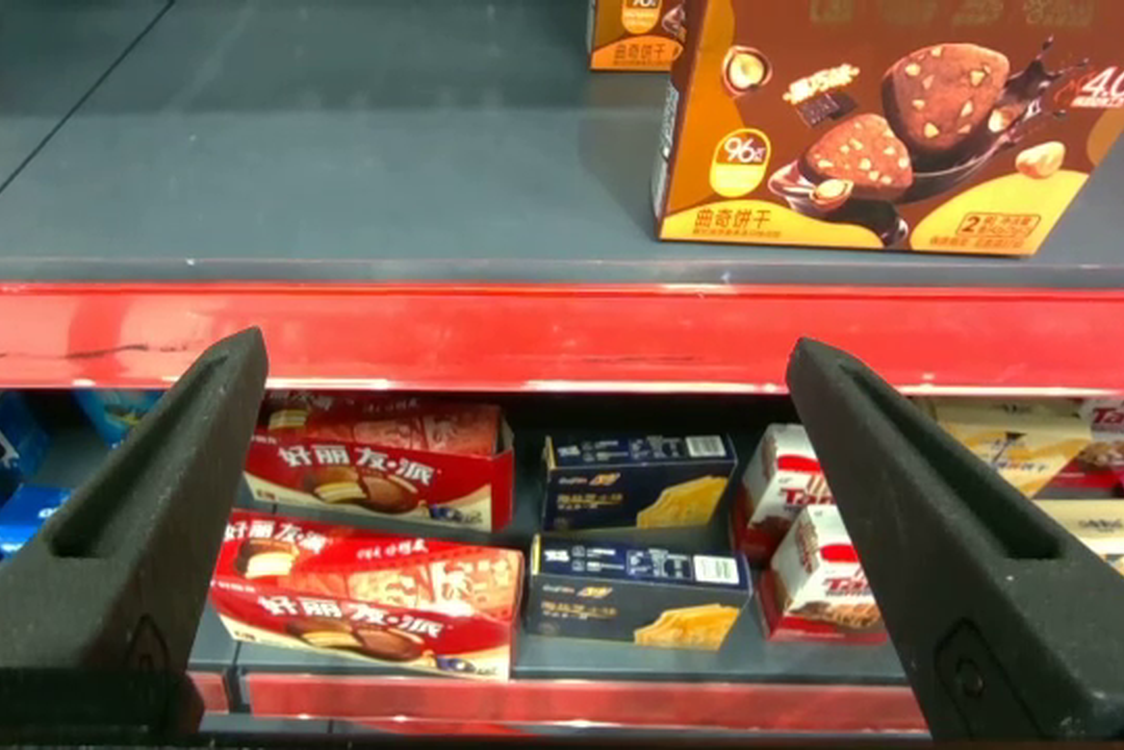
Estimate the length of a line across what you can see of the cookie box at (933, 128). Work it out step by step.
Physical span ≈ 14.3 cm
Edges: (665, 128), (1122, 128)
Apparent span = 1122 - 665 = 457 px
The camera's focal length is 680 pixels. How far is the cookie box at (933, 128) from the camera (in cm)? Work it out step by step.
Depth = focal length · physical span / apparent span = 680 · 14.3 / 457 = 21.3 cm
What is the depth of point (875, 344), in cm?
25.1
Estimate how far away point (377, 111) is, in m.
0.342
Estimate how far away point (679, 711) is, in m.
0.564
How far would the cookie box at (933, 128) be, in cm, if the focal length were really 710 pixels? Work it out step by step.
Depth = focal length · physical span / apparent span = 710 · 14.3 / 457 = 22.2 cm
